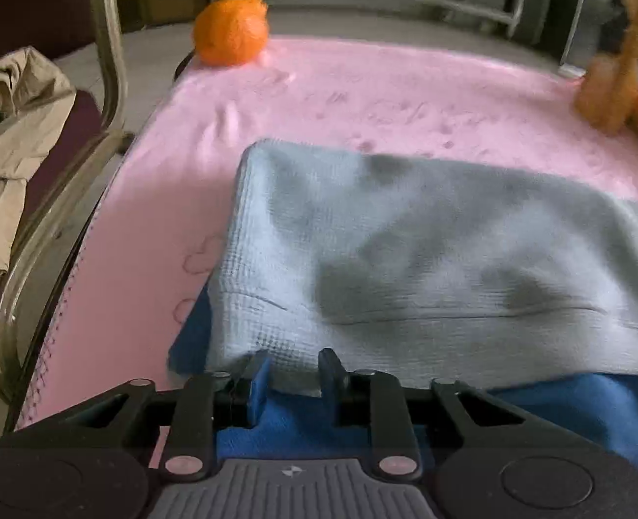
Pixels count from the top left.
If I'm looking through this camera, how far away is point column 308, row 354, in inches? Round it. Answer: approximately 6 in
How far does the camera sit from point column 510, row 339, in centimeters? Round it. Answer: approximately 17 cm
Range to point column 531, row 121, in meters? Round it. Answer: approximately 0.39 m
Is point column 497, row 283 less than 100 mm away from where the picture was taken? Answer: no
